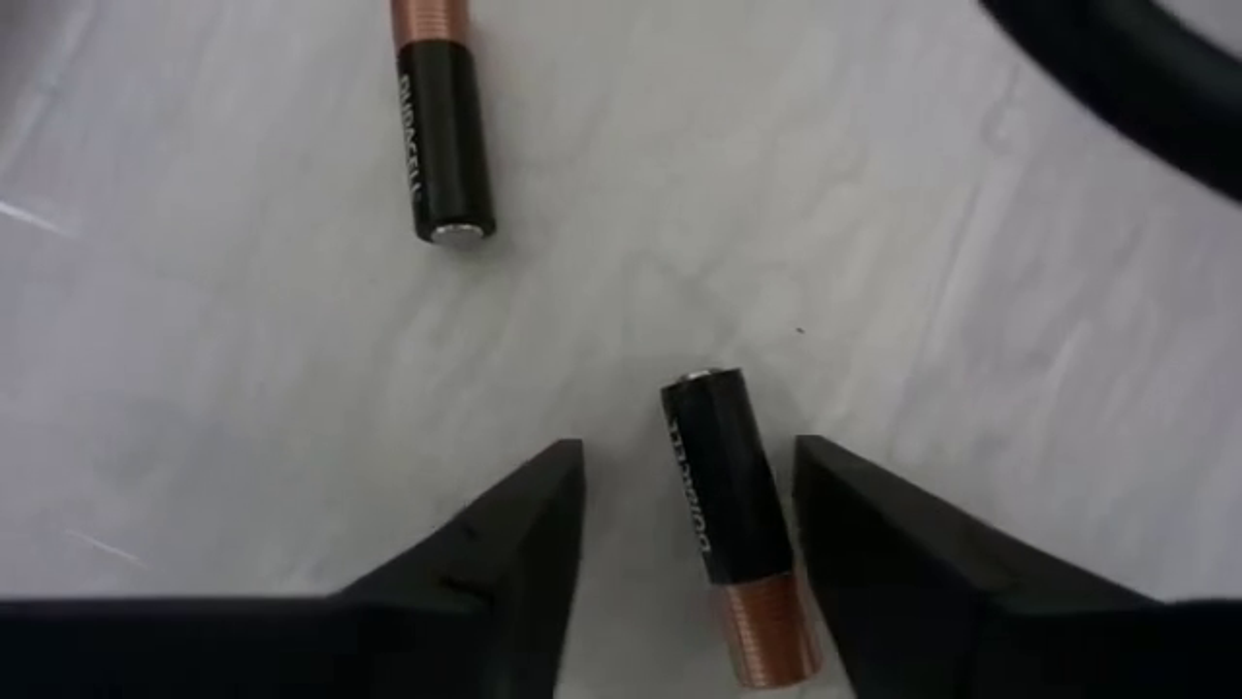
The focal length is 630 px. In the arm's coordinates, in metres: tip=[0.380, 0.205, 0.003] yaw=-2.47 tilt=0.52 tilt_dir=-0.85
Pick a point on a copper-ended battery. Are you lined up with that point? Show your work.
Copper-ended battery: at (713, 430)
Spot straight below the gripper: (683, 464)
Error right in the picture ≈ 0.004 m
Error up in the picture ≈ 0.005 m
Picture right, in the arm's axes = (cos(yaw), sin(yaw)) = (cos(-2.47), sin(-2.47)) = (-0.783, -0.622)
Picture up, in the arm's axes = (-sin(yaw), cos(yaw)) = (0.622, -0.783)
Move = error right · picture right + error up · picture up = 0.004 · (-0.783, -0.622) + 0.005 · (0.622, -0.783) = (0.000, -0.006) m
Goal = tip + move = (0.380, 0.205) + (0.000, -0.006) = (0.380, 0.199) m
Distance to move = √(0.000² + (-0.006)²) = 0.006 m
Lined up (within 0.02 m)? 0.006 < 0.02, so yes
